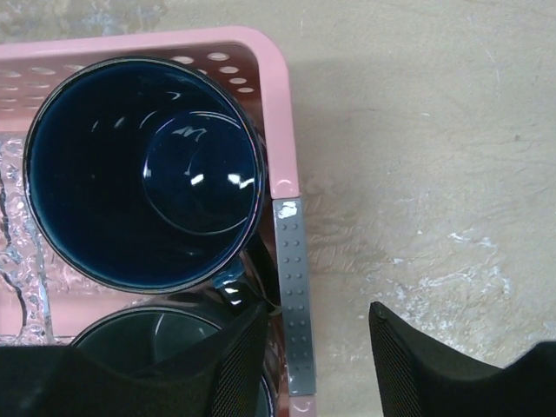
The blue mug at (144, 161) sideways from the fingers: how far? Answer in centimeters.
About 9.4 cm to the left.
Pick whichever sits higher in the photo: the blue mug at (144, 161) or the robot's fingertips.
The blue mug at (144, 161) is higher in the photo.
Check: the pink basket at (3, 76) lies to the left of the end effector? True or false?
true
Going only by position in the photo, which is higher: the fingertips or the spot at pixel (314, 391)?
In the photo, the fingertips appear higher than the spot at pixel (314, 391).
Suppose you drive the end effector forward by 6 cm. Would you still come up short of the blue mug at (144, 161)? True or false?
true
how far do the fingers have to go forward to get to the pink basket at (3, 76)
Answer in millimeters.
About 74 mm, forward only.
